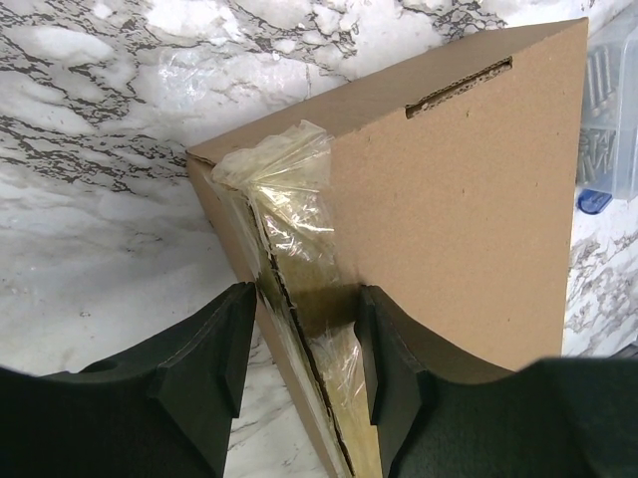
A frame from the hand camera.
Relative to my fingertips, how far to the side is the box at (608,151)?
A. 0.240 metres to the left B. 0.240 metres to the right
B
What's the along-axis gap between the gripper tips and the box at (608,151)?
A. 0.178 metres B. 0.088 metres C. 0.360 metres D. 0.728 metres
A
